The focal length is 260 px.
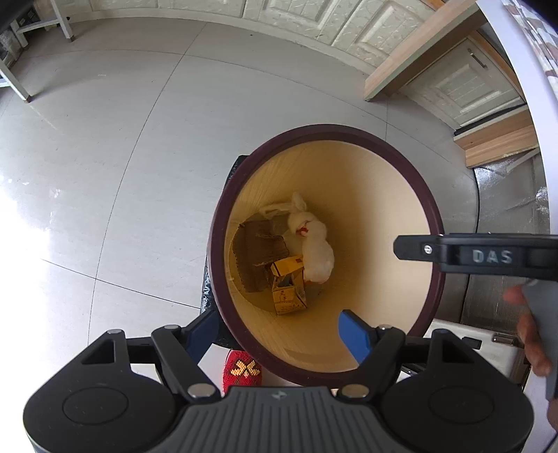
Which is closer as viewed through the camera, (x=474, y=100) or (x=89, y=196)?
(x=89, y=196)

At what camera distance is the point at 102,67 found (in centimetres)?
57.8

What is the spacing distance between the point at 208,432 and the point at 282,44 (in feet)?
3.54

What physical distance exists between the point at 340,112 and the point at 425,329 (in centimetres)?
79.3

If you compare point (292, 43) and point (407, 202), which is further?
point (292, 43)

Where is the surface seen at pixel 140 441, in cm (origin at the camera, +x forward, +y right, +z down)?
(3.9, -3.0, 4.0)

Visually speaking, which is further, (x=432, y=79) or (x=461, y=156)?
(x=461, y=156)

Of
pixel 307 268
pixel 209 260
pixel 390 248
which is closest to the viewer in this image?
pixel 209 260

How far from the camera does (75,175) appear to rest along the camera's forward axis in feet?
1.89

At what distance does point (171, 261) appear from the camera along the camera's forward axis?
2.124 feet

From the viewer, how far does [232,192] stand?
20.5 cm

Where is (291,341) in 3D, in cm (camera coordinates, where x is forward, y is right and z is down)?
(30.0, 1.6, 10.4)

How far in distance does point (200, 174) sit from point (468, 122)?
1146mm

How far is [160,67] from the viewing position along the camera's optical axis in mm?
636

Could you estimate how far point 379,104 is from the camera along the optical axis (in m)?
0.83

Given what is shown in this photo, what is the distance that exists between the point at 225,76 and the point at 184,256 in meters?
0.59

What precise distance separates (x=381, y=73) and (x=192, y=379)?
3.310 feet

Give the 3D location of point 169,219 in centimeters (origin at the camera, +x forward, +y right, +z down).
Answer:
(64.9, -29.0, -9.3)

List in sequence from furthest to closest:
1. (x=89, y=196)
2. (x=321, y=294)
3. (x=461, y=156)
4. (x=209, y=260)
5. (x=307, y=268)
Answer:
(x=461, y=156) → (x=89, y=196) → (x=321, y=294) → (x=307, y=268) → (x=209, y=260)

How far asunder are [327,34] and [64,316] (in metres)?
1.26

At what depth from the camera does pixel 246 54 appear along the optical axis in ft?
2.32

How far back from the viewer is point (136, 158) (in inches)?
24.67

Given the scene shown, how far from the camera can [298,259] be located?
1.347 ft
